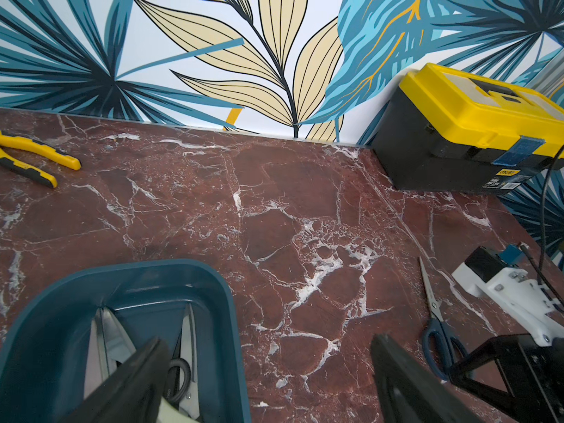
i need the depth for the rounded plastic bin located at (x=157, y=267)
220 millimeters
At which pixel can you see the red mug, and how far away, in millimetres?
Not in frame
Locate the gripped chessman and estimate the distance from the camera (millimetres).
Gripped chessman not found
